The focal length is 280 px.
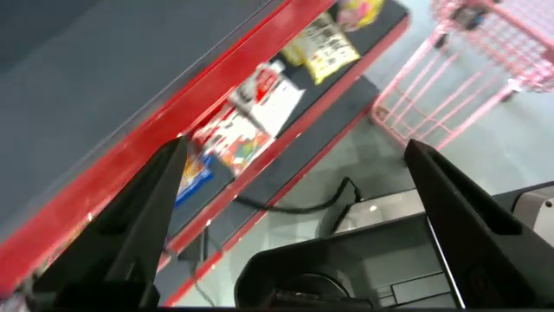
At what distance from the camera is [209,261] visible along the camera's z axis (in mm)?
1045

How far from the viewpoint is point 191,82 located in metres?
0.276

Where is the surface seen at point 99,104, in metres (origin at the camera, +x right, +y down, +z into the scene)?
(-0.173, -0.058, 0.273)

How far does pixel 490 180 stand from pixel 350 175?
0.601 metres

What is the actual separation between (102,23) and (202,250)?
2.793ft

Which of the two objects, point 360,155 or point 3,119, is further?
point 360,155

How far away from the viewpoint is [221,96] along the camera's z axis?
0.305 meters

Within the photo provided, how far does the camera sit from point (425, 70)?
1.197 meters

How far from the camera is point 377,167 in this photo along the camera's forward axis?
1.177 metres

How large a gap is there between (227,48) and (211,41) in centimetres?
1.7

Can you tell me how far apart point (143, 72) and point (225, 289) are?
1.024 m

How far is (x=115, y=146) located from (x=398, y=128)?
3.627 ft

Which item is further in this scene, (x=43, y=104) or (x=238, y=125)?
(x=238, y=125)

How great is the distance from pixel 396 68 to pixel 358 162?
46.6 centimetres

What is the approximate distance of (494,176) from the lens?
119.5cm

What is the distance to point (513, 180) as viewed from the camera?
118.9cm

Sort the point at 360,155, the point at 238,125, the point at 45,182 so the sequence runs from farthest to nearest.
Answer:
the point at 360,155, the point at 238,125, the point at 45,182

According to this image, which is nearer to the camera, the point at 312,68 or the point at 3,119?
the point at 3,119

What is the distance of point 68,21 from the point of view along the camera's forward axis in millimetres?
299

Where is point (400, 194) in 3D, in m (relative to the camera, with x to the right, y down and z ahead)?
(0.501, 0.123, 1.151)

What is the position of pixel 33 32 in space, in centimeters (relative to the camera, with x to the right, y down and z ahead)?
(-26.2, -14.2, 30.0)

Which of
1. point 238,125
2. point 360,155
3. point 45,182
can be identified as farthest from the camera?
point 360,155

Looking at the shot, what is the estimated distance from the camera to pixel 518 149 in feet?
3.989
